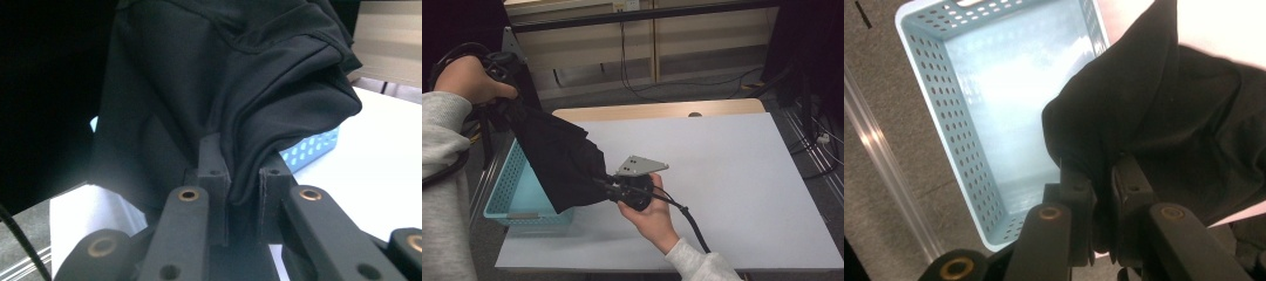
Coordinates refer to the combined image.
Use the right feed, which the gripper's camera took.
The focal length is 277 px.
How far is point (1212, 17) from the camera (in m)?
0.358
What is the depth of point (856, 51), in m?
1.012
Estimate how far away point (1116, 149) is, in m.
0.108
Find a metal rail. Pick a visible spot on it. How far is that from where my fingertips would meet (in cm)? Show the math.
Where the fingertips would meet: at (1091, 171), depth ≈ 11.4 cm
Metal rail: at (861, 127), depth ≈ 105.8 cm
Ahead = object depth - fingertip depth = 105.8 - 11.4 = 94.4 cm
Right of the fingertips ≈ -81.0 cm
Down from the fingertips ≈ -10.4 cm
Total distance = √(ahead² + right² + down²) = √(94.4² + (-81.0)² + (-10.4)²) = 124.8 cm
